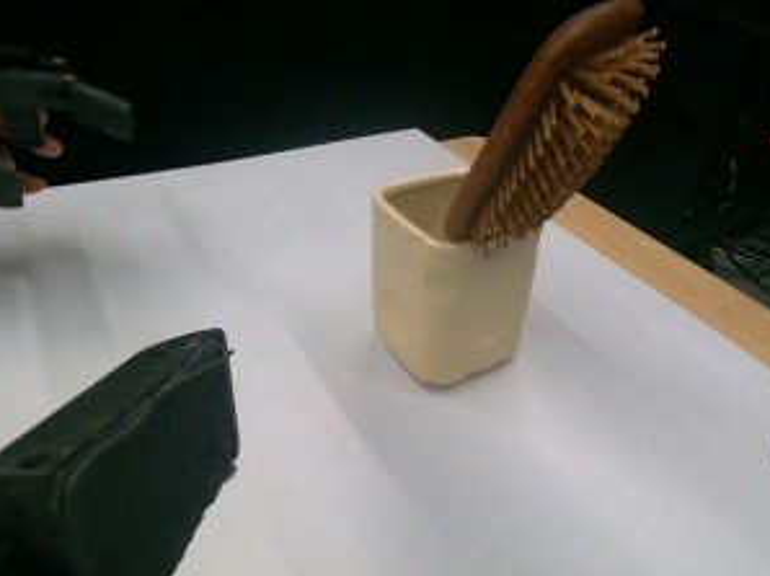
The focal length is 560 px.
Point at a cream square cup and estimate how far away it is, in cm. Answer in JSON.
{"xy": [450, 285], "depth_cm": 30.4}
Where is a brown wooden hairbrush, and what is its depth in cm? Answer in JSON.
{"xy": [559, 122], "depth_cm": 22.1}
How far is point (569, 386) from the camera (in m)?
0.372
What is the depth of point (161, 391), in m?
0.070
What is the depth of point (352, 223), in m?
0.511
